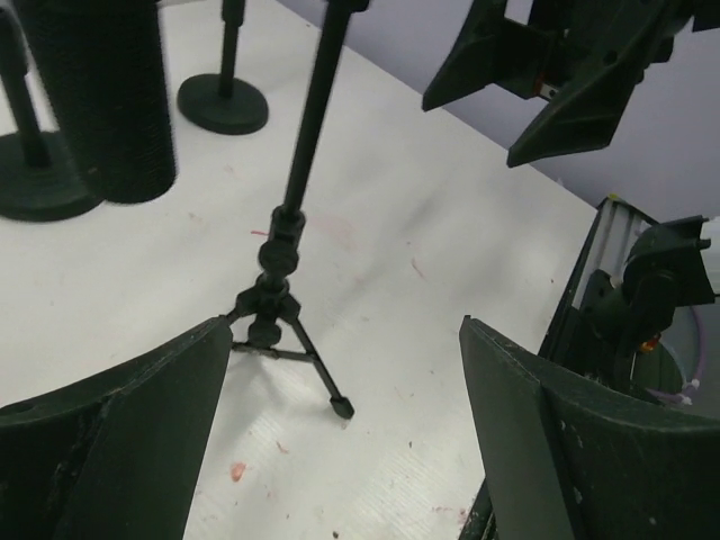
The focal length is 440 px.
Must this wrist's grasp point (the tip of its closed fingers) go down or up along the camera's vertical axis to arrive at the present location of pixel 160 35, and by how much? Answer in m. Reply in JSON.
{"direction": "up", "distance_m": 0.063}

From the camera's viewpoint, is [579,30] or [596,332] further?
[596,332]

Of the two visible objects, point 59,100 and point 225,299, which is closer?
point 59,100

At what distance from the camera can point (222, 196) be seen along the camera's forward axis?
46.1cm

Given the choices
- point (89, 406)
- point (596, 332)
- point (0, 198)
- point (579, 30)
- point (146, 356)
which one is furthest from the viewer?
point (596, 332)

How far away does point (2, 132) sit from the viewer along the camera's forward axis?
42.3 centimetres

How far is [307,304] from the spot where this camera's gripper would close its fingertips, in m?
0.27

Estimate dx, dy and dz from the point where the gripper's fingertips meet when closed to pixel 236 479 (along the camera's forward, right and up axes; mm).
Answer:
(154, -81, -123)

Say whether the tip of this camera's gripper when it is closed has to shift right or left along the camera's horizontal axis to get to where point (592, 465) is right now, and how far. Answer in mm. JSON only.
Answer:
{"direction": "right", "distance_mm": 40}

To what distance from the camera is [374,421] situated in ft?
1.19

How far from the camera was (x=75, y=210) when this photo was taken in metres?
0.39

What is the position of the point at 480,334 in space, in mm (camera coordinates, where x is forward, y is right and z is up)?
(126, 34, -17)

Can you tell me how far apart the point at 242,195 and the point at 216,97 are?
0.15 meters

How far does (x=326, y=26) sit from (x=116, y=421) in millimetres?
149

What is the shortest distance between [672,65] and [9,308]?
2.582 feet

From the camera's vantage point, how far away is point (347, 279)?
443 mm

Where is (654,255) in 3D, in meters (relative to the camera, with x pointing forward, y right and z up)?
(0.405, 0.270, 0.018)

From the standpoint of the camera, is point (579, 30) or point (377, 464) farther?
point (377, 464)

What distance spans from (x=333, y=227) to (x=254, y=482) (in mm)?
268

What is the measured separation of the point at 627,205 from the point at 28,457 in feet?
2.67

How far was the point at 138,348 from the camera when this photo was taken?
13.32 inches

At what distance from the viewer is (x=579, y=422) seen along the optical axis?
0.226ft

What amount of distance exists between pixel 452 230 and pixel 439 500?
31.2 cm

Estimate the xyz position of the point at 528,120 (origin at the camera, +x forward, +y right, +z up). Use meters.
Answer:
(0.714, 0.269, 0.252)

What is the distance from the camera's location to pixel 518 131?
0.73 meters

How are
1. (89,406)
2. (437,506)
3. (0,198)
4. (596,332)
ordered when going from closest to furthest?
(89,406), (437,506), (0,198), (596,332)

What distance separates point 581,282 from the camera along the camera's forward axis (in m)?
0.55
